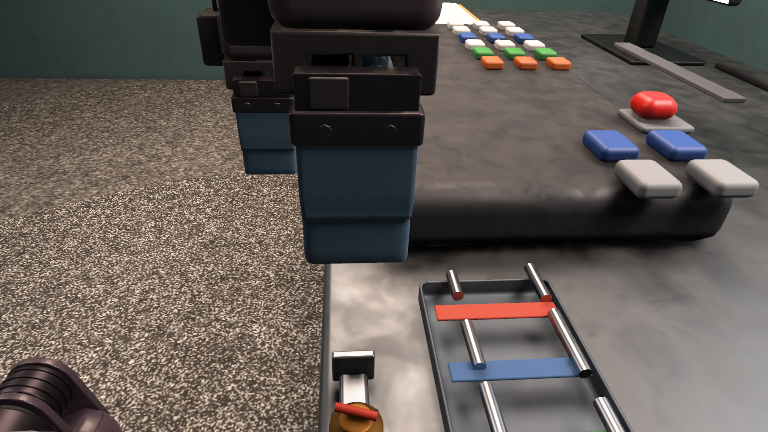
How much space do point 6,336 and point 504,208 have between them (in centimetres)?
161.3

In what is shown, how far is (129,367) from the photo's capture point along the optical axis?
138.4 cm

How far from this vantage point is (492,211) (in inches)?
21.79

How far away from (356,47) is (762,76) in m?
1.565

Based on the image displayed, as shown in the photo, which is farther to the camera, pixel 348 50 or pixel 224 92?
pixel 224 92

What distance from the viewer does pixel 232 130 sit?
9.303ft

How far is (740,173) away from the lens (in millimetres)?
550

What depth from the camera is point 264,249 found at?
6.148ft

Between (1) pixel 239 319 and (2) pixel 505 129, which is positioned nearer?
(2) pixel 505 129

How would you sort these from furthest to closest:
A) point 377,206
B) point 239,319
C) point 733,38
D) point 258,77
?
point 733,38
point 239,319
point 258,77
point 377,206

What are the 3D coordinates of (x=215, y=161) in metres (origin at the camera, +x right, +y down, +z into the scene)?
(-0.865, -0.280, 2.492)

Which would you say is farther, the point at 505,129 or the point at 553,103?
the point at 553,103

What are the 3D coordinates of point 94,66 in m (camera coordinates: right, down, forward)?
(-2.090, -1.079, 3.506)

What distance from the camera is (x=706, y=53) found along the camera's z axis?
1.496m

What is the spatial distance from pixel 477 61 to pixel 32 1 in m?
3.573

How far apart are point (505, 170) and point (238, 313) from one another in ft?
4.023

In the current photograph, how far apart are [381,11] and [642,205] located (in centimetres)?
52.2

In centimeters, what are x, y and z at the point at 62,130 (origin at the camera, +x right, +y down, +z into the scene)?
(-182.6, -48.6, 275.8)

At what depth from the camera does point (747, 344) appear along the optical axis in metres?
0.475

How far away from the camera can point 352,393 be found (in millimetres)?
392

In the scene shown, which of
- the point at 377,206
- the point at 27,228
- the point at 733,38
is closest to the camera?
the point at 377,206

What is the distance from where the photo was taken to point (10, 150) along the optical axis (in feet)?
8.280

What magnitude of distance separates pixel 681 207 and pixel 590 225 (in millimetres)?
109
